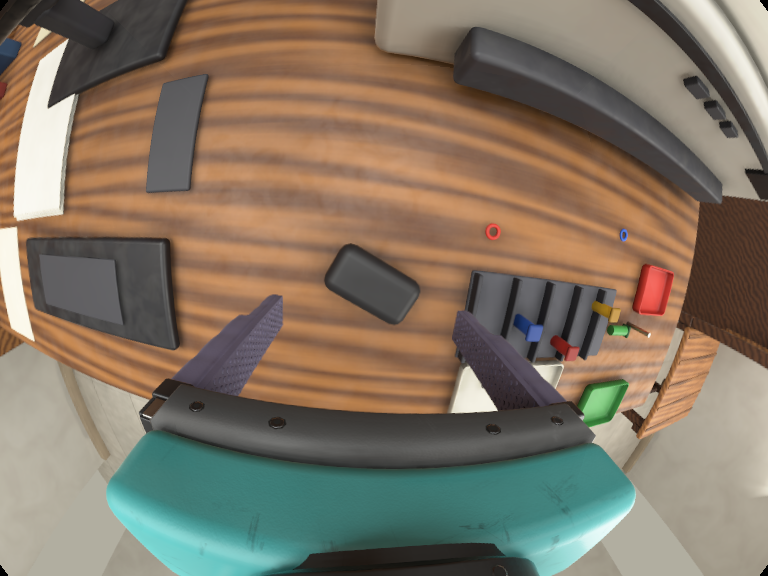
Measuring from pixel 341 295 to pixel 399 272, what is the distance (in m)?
0.069

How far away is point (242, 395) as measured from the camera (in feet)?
1.204

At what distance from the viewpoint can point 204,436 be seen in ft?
0.173

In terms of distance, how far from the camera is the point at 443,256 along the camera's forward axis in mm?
333

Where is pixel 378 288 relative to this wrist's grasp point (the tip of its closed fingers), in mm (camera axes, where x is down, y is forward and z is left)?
(-22, 102, -4)

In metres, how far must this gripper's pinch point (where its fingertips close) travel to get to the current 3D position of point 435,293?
0.157

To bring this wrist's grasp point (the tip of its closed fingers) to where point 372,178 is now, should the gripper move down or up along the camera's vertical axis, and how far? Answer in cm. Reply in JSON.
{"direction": "up", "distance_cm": 14.5}

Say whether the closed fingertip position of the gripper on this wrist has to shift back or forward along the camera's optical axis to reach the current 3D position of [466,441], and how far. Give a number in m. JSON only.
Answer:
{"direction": "back", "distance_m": 0.142}

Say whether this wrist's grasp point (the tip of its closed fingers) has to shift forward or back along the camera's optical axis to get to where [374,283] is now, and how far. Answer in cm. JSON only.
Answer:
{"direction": "forward", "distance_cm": 10.0}

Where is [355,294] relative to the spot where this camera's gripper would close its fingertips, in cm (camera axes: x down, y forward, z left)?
(-1.5, 10.2, 2.1)

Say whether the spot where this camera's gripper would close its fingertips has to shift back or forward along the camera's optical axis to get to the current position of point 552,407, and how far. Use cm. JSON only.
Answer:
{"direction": "back", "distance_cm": 12.8}

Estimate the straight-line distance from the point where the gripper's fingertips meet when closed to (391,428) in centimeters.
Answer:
14.0

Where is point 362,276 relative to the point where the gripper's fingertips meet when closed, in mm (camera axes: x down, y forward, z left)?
(-35, 97, 13)

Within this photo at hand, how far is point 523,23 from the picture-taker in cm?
15.1

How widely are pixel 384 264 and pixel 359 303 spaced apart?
0.051 m

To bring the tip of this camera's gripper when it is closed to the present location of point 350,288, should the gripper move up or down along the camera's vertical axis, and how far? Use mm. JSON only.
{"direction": "up", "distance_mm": 22}

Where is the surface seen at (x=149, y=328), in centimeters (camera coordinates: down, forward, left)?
(5.8, 30.9, 33.5)

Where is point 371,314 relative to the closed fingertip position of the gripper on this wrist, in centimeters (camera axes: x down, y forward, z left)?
(1.0, 13.9, 0.5)

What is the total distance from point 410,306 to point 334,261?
98mm

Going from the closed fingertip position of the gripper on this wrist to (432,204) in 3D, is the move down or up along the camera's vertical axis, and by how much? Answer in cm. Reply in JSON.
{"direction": "up", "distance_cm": 11.9}
